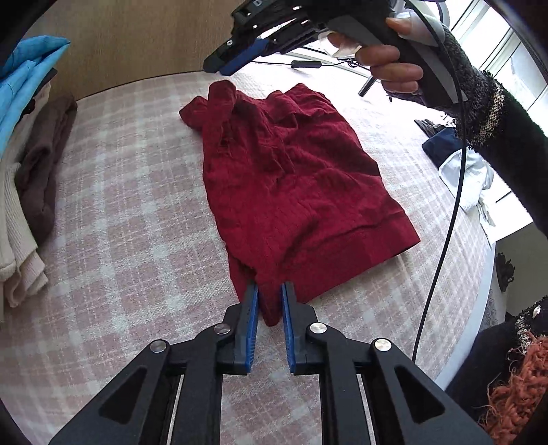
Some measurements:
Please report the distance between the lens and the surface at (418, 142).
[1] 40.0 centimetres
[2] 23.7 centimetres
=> 1
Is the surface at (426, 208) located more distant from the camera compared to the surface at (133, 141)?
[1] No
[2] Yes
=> 2
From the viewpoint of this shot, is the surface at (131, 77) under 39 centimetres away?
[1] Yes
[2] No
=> 1
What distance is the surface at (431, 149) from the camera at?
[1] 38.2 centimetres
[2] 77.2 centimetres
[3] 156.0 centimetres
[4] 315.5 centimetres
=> 1
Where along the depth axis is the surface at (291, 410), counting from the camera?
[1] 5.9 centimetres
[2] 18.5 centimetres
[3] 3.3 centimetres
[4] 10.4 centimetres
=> 4
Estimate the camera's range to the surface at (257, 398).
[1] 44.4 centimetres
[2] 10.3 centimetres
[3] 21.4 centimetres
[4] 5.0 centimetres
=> 2
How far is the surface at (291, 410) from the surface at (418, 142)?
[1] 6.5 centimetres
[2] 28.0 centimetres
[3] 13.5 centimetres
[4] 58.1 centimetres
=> 4
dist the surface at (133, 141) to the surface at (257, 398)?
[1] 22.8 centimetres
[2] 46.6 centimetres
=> 1
